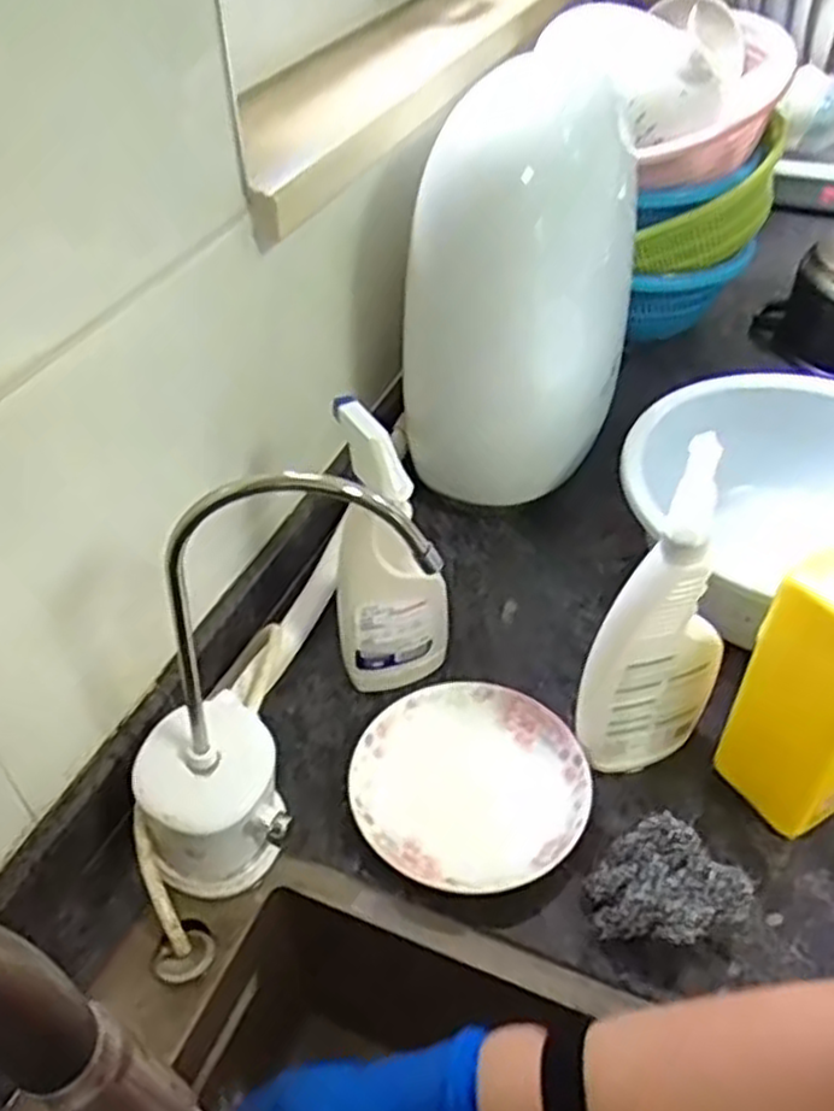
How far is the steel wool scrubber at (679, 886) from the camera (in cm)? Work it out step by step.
Edges: (583, 884), (754, 885)
Real size ≈ 11.1 cm
Apparent size = √((754 − 583)² + (885 − 884)²) = 171 px
Focal length ≈ 890 px
Depth = focal length × real size / apparent size = 890 × 11.1 / 171 = 57.8 cm
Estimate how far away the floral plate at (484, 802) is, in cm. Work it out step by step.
Edges: (346, 789), (593, 789)
Real size ≈ 18.4 cm
Apparent size = 593 − 346 = 247 px
Depth = focal length × real size / apparent size = 890 × 18.4 / 247 = 66.3 cm
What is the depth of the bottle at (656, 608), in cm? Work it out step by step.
Edges: (723, 449), (581, 742)
Real size ≈ 22.1 cm
Apparent size = √((723 − 581)² + (742 − 449)²) = 326 px
Depth = focal length × real size / apparent size = 890 × 22.1 / 326 = 60.3 cm
